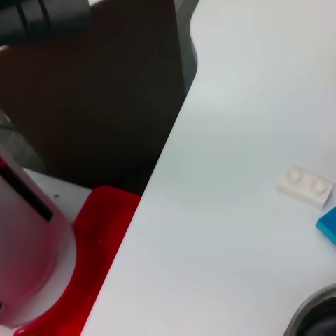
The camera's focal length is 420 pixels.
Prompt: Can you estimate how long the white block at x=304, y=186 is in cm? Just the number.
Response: 3.2

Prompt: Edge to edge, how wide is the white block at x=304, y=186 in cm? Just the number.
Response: 2.0

